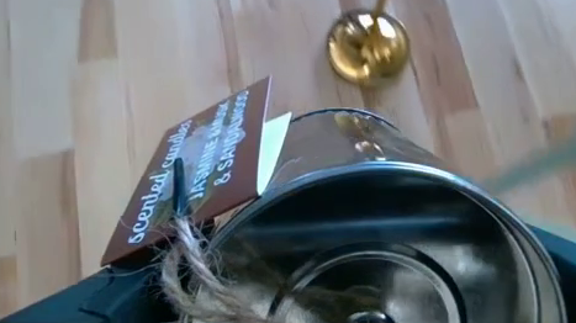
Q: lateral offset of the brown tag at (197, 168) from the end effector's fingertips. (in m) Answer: 0.036 to the left
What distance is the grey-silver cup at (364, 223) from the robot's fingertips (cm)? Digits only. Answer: 3.5
